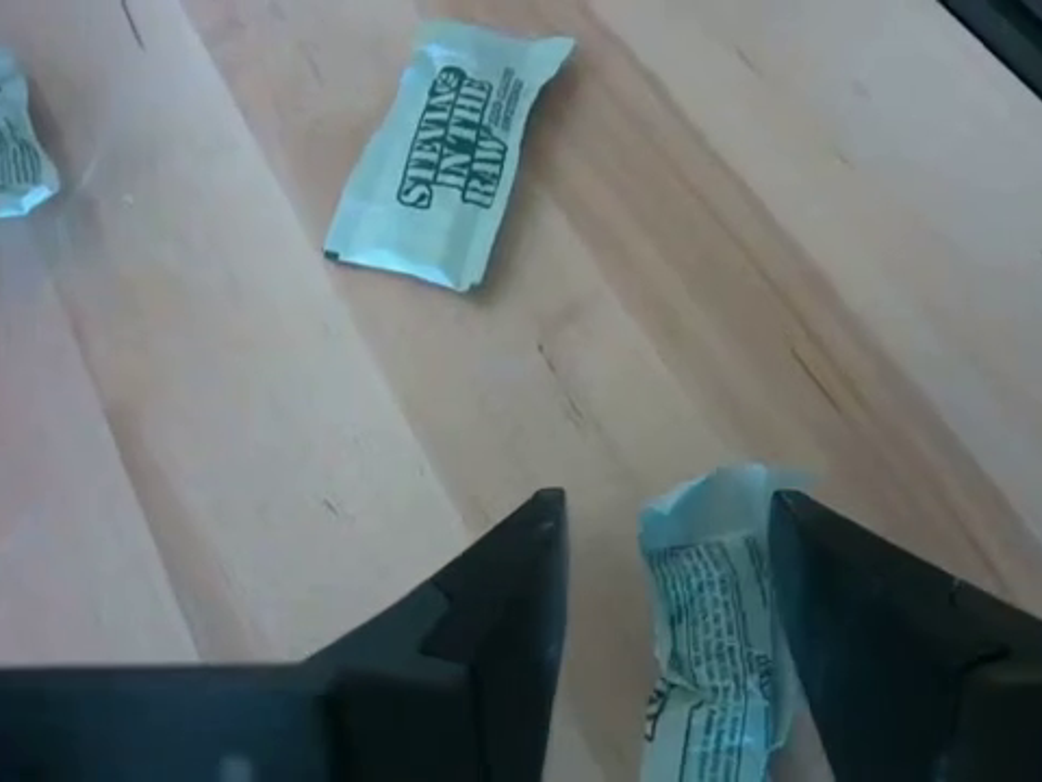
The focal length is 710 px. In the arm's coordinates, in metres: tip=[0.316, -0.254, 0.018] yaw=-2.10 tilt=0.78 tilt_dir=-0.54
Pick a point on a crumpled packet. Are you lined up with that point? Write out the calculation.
Crumpled packet: at (715, 631)
Where the gripper would land if lowered straight down: (672, 520)
Gap right in the image ≈ 0.005 m
Gap up in the image ≈ -0.017 m
Image right, in the arm's axes = (cos(yaw), sin(yaw)) = (cos(-2.10), sin(-2.10)) = (-0.505, -0.863)
Image up, in the arm's axes = (-sin(yaw), cos(yaw)) = (0.863, -0.505)
Move = gap right × image right + gap up × image up = 0.005 × (-0.505, -0.863) + (-0.017) × (0.863, -0.505) = (-0.017, 0.004) m
New position = tip + move = (0.316, -0.254) + (-0.017, 0.004) = (0.299, -0.250) m
Distance to move = √((-0.017)² + 0.004²) = 0.017 m
Lined up (within 0.02 m)? 0.017 < 0.02, so yes
